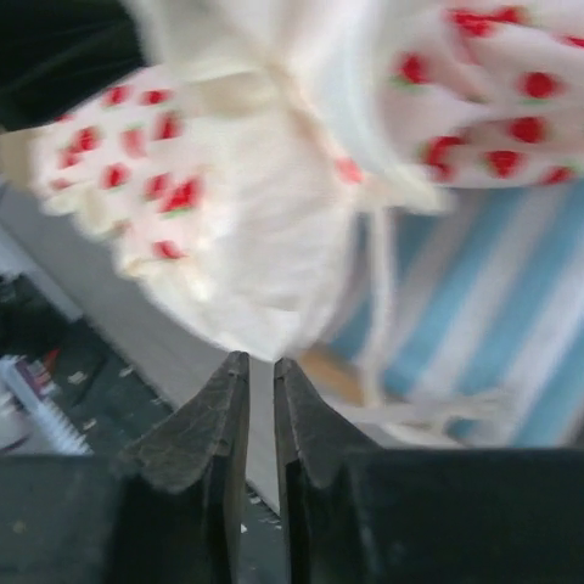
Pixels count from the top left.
how far forward must the claw go to be level with the blue-white striped mattress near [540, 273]
(Unit: meters)

The approach depth from the fingertips to the blue-white striped mattress is about 0.107 metres.

how much to nudge the hand left or right for the blue-white striped mattress
(Unit: meters)

The left/right displacement of the blue-white striped mattress relative to the tool tip is 0.147 metres to the right.

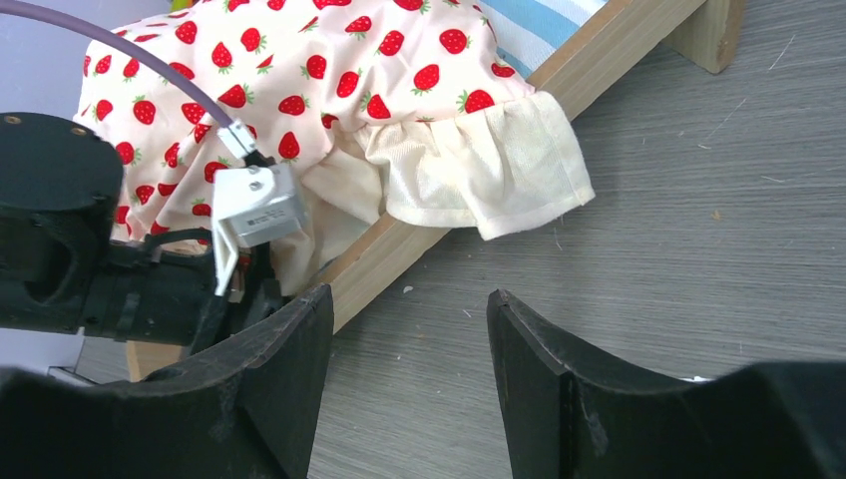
how far forward must the claw go to be level with the blue-white striped mattress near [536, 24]
(Unit: meters)

The approach depth from the fingertips to the blue-white striped mattress is about 0.213 metres.

how much to nudge the hand left or right for the blue-white striped mattress
(Unit: meters)

The left/right displacement of the blue-white striped mattress relative to the tool tip is 0.083 metres to the right.

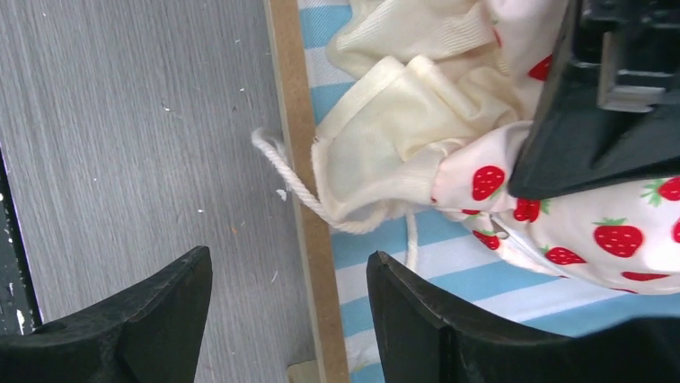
how far forward must the claw go to be level with the mattress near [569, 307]
(Unit: meters)

The approach depth from the fingertips to the mattress is about 0.026 metres.

how much to nudge the hand left or right for the mattress
(Unit: meters)

The left/right displacement of the mattress relative to the tool tip is 0.173 metres to the right.

